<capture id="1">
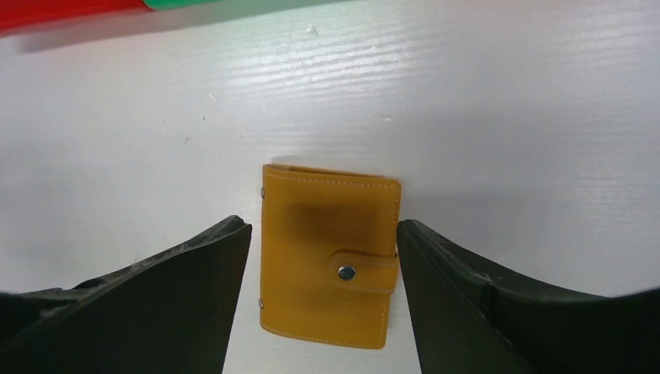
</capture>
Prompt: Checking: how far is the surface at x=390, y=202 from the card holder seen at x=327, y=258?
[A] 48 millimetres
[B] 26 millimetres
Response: [A]

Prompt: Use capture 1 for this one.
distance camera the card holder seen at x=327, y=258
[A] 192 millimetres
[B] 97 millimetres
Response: [A]

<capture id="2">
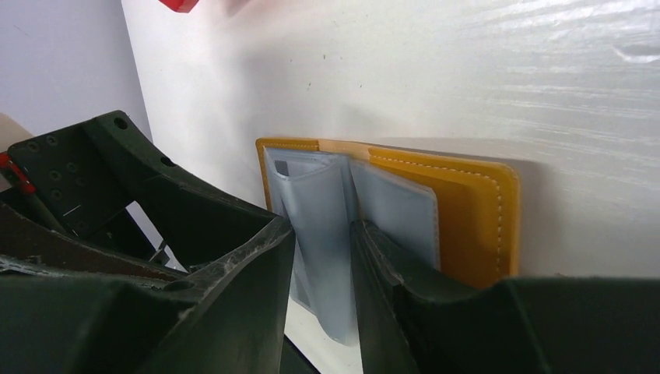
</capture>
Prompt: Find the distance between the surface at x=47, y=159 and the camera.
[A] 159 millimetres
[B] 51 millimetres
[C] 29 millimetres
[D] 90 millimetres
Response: [A]

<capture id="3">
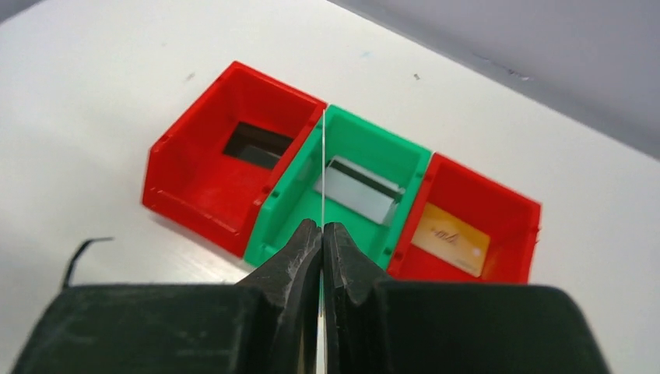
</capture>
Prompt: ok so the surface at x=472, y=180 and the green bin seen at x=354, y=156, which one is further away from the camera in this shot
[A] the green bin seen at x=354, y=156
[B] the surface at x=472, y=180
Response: [A]

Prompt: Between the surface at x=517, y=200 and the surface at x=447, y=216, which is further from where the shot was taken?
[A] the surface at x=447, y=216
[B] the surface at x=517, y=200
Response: [A]

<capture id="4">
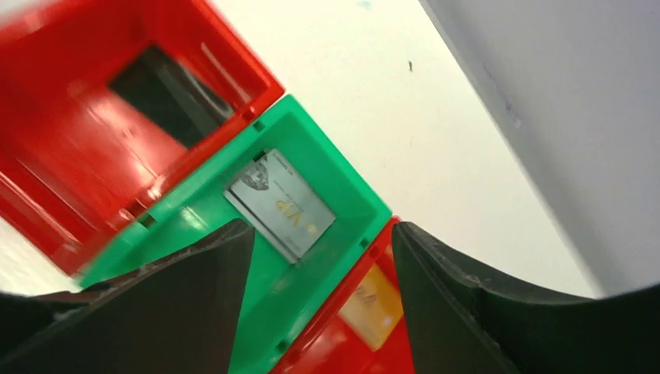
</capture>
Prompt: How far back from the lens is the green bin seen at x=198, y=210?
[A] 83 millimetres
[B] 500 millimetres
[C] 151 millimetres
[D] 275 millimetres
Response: [D]

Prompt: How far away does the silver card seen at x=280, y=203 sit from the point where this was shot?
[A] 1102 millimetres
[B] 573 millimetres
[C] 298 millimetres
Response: [C]

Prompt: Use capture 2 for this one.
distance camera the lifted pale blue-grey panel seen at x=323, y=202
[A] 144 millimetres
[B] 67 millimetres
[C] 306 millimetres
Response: [A]

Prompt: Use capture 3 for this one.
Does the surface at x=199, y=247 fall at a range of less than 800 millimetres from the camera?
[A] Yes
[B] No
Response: [A]

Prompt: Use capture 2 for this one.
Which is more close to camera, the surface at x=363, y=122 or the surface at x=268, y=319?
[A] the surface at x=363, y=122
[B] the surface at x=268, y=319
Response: [B]

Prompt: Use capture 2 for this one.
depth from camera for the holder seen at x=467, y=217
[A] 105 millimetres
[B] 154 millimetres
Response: [A]

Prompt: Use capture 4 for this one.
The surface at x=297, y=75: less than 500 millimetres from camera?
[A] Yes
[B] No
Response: [A]

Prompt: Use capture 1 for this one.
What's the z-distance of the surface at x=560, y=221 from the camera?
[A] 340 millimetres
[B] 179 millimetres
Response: [B]

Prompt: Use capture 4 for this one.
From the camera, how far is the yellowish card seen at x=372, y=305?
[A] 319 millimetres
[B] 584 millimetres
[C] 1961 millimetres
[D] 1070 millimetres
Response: [A]

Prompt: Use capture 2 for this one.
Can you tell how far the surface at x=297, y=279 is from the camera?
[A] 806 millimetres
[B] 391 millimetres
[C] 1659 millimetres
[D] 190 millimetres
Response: [D]

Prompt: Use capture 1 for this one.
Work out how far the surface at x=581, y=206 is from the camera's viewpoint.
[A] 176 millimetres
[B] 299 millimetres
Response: [A]

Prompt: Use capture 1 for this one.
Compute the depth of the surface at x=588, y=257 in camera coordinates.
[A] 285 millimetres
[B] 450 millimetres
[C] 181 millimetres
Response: [C]

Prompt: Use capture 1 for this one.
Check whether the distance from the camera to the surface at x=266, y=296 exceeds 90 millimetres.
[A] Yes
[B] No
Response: [A]

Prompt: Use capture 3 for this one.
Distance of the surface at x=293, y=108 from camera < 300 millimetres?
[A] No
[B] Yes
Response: [A]

